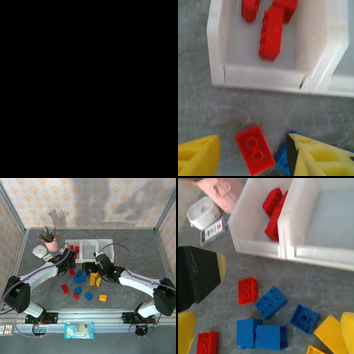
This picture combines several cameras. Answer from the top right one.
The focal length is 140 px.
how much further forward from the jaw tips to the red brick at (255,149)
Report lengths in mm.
52 millimetres
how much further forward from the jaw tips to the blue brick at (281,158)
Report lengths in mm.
49 millimetres
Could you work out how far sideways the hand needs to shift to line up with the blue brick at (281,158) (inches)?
Right: 1.4 inches
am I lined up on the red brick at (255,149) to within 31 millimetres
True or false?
False
